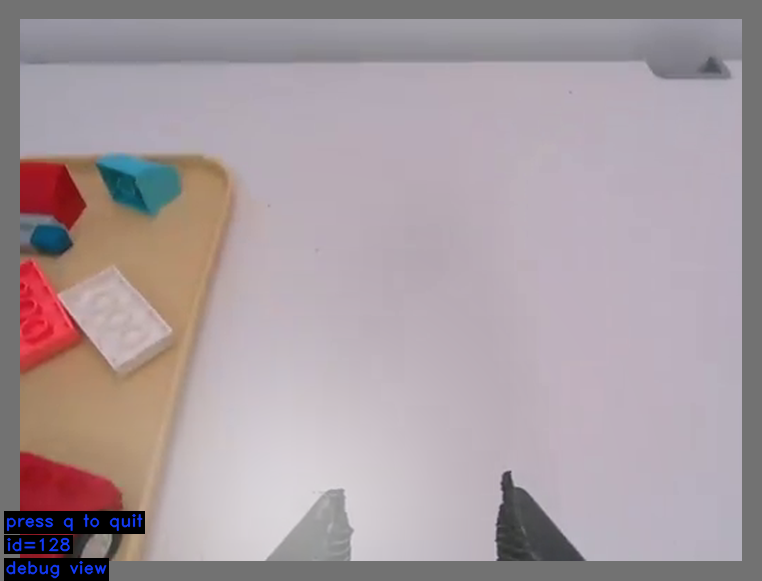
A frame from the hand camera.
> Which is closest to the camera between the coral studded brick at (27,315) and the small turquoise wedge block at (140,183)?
The coral studded brick.
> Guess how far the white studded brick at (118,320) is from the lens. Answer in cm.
27.7 centimetres.
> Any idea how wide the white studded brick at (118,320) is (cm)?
3.3 centimetres.
